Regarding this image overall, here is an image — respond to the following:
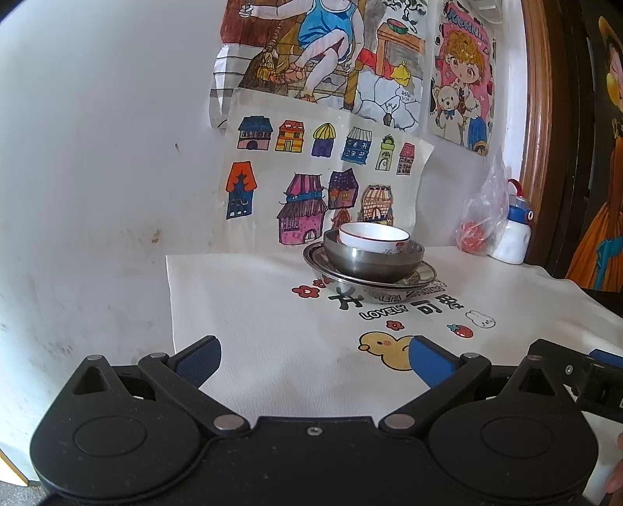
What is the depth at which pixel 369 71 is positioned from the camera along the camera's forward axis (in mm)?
395

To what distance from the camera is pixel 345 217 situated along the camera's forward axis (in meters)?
0.476

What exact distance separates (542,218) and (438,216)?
0.347 meters

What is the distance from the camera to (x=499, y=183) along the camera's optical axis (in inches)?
20.83

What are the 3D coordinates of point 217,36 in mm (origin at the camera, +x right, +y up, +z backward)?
(-127, 307, -277)

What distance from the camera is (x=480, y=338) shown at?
0.899 ft

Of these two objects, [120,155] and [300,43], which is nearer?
[120,155]

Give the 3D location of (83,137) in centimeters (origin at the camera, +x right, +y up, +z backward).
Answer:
(-29.0, 16.6, -25.3)

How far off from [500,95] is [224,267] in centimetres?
79.1

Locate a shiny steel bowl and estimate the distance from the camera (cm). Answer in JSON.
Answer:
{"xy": [372, 263], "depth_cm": 31.2}

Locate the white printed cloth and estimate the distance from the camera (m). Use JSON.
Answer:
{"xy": [272, 311], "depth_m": 0.285}

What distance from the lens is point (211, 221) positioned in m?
0.382

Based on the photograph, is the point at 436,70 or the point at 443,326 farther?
the point at 436,70

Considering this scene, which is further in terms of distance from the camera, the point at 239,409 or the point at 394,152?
the point at 394,152

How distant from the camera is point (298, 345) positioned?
240 mm

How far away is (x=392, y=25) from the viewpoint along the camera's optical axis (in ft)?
1.209

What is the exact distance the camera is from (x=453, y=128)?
0.521 metres

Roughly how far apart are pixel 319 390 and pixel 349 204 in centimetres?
34.3

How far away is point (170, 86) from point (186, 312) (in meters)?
0.280
